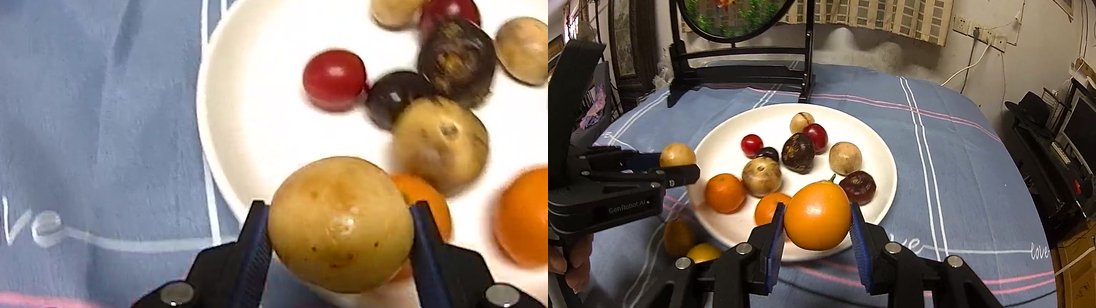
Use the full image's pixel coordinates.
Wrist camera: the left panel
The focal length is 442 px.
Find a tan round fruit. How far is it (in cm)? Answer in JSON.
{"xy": [341, 221], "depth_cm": 9.7}
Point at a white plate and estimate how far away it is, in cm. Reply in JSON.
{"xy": [259, 17], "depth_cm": 24.3}
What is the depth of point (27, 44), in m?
0.249
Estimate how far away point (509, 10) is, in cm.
28.4
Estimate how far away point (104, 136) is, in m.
0.210
